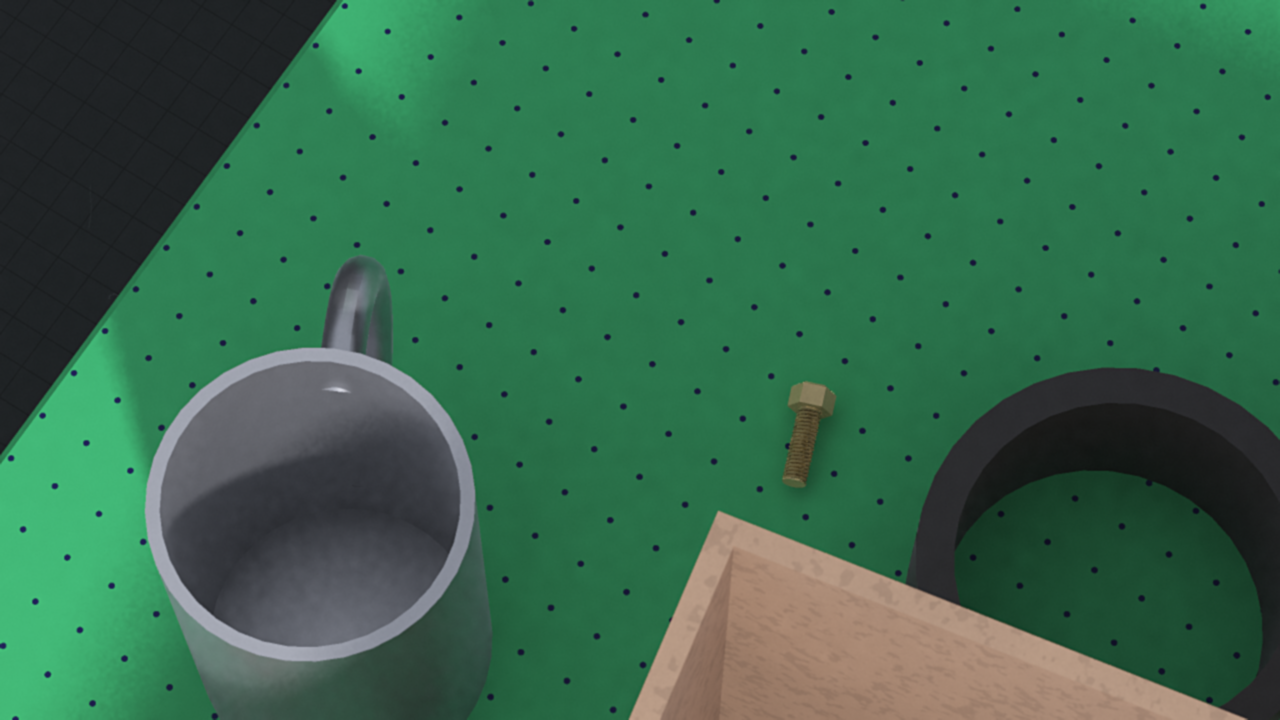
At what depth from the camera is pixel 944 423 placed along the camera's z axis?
0.907 meters

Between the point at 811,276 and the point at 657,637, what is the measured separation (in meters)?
0.098

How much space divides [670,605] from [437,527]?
58 mm

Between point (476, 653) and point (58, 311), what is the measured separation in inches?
37.63

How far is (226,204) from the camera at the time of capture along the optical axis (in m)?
0.926

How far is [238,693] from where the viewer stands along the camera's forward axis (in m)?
0.822

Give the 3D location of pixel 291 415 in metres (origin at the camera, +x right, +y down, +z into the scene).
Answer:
(-0.076, 0.012, 0.831)

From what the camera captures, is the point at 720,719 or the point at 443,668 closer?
the point at 720,719

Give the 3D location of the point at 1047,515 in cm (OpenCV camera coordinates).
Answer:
(9.6, 3.7, 89.9)

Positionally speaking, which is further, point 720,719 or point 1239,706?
point 1239,706

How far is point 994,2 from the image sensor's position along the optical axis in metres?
0.946

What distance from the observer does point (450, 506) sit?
2.778 feet

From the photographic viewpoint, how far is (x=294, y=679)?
0.792 m

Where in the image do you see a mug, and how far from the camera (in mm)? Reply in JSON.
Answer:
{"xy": [324, 531], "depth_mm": 893}

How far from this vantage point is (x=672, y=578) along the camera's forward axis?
894 millimetres

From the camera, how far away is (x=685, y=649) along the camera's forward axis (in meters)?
0.660

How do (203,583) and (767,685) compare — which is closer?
(767,685)

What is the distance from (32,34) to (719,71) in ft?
3.094
